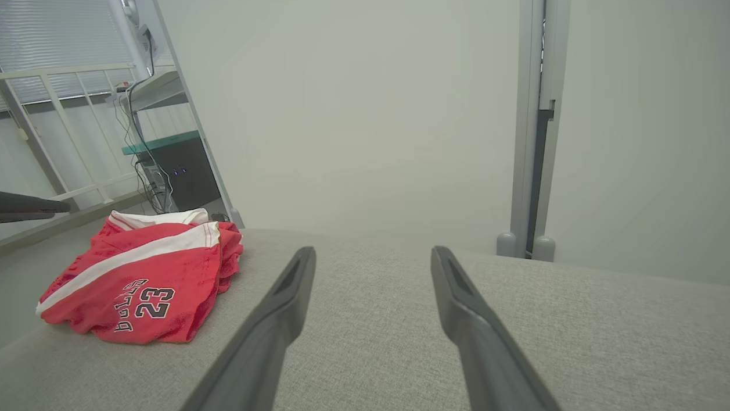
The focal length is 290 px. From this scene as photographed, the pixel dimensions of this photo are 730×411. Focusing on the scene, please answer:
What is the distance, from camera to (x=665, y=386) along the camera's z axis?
15.3 cm

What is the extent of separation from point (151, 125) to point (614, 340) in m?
2.731

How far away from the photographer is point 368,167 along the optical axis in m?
0.722

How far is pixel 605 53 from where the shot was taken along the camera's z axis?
43.2 centimetres

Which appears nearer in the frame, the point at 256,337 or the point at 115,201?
the point at 256,337

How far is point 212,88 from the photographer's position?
89.6cm

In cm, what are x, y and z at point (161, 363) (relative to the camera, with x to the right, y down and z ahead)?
(-18.0, 13.9, 23.9)

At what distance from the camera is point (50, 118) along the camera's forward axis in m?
1.943

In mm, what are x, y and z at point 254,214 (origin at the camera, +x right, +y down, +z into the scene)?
(-404, 36, 1050)

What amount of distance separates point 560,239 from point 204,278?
620mm

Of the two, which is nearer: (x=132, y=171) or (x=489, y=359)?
(x=489, y=359)

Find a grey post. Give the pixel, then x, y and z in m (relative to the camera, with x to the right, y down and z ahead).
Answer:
(531, 140), at (0.307, -0.119, 0.532)

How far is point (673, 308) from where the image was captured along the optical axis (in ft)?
0.704

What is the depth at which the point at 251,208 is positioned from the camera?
1.040 metres

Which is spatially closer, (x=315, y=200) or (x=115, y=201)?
(x=315, y=200)

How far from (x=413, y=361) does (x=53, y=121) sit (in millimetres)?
2900

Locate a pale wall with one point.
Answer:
(368, 111)

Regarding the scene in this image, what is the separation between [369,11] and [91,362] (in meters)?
0.684

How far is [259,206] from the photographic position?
1.012 metres
